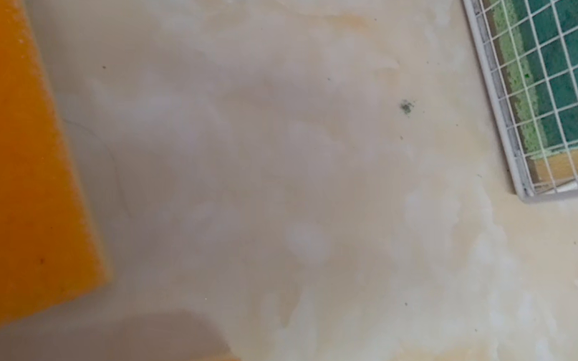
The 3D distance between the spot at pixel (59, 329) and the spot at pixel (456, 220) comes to 137 millimeters.
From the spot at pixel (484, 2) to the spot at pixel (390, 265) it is 119 millimeters.
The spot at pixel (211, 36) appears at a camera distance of 183 millimeters.
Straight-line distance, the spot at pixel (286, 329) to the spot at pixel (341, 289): 22 millimeters.
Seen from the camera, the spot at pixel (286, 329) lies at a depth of 178 millimeters.
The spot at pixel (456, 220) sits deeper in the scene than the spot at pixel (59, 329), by 33 millimeters.
